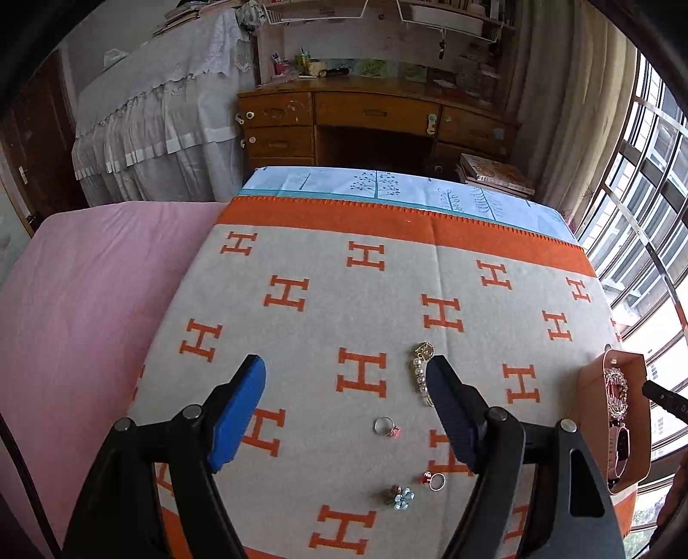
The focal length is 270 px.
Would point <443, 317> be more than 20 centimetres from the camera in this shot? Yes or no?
yes

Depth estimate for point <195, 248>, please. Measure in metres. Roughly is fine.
Its depth is about 0.51 metres.

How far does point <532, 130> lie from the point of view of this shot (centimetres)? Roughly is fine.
The depth is 68 centimetres.

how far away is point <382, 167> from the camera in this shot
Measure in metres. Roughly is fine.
It's about 1.17 metres away.

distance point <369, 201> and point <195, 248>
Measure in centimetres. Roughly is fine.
~39 centimetres

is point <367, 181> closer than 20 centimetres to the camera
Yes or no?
no

